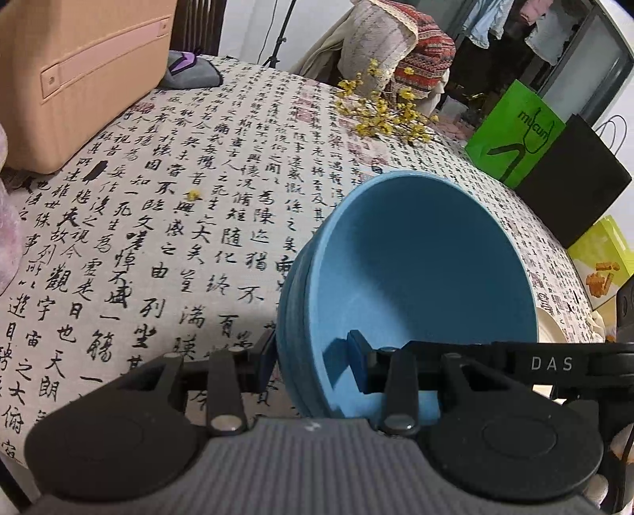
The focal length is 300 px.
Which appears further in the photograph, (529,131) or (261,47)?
(261,47)

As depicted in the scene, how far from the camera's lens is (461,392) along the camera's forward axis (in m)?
0.065

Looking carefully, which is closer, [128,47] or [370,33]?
[128,47]

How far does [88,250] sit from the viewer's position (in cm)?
22.1

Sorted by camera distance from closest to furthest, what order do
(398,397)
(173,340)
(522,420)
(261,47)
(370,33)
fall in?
(522,420)
(398,397)
(173,340)
(370,33)
(261,47)

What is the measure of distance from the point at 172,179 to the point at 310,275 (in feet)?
0.915

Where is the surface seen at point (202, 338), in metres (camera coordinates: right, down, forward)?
(-0.091, 0.061, 0.224)

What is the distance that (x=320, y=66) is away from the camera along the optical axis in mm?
1083

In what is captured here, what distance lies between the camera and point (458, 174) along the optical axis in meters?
0.606

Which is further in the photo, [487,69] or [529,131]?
[487,69]

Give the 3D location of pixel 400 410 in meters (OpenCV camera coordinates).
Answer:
(0.020, 0.035, 0.063)

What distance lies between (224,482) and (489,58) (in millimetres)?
3685

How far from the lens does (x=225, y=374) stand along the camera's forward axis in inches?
3.17

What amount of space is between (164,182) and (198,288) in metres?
0.144

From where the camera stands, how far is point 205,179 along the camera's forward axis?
324 millimetres

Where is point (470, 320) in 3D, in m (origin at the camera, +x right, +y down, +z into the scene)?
(0.104, 0.038, 0.175)

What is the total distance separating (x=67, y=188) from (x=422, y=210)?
1.186ft

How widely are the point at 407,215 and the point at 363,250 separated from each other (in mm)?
35

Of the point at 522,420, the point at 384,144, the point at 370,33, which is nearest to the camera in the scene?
the point at 522,420

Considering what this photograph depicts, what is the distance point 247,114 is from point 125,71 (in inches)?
8.59

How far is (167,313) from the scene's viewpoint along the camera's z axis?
224mm

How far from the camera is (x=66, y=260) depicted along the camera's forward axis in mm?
207

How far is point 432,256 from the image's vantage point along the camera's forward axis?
0.186 m
